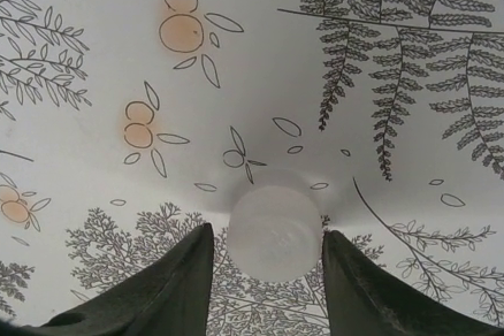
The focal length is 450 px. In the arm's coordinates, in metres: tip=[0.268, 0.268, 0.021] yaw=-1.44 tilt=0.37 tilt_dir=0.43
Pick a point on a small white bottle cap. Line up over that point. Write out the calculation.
Small white bottle cap: pixel (274, 235)
Where the gripper would land: (267, 237)
Error right in the picture ≈ 0.003 m
Error up in the picture ≈ 0.004 m
Picture right, in the arm's axes = (cos(yaw), sin(yaw)) = (cos(-1.44), sin(-1.44)) = (0.130, -0.991)
Picture up, in the arm's axes = (-sin(yaw), cos(yaw)) = (0.991, 0.130)
Move = error right × picture right + error up × picture up = 0.003 × (0.130, -0.991) + 0.004 × (0.991, 0.130) = (0.004, -0.002) m
New position = tip + move = (0.268, 0.268) + (0.004, -0.002) = (0.272, 0.266) m
Length of the move = √(0.004² + (-0.002)²) = 0.004 m
Already lined up (within 0.02 m)? 0.004 < 0.02, so yes
